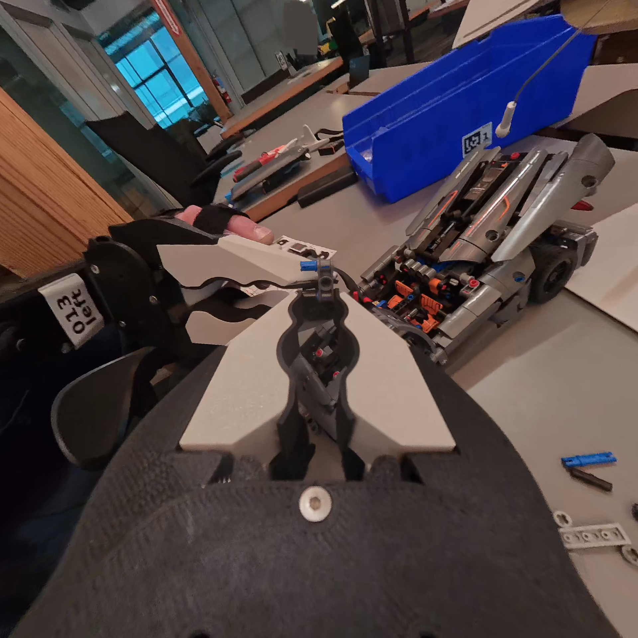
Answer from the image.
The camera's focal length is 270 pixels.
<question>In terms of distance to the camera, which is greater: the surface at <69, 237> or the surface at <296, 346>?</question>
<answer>the surface at <69, 237></answer>
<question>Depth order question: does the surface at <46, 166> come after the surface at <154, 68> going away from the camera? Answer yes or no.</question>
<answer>no</answer>
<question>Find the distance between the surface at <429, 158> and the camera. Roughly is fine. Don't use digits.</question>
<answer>thirty-eight centimetres</answer>
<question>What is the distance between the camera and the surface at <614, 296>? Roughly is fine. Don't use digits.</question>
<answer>twenty centimetres</answer>
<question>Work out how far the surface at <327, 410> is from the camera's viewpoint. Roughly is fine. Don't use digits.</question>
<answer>twenty-one centimetres</answer>
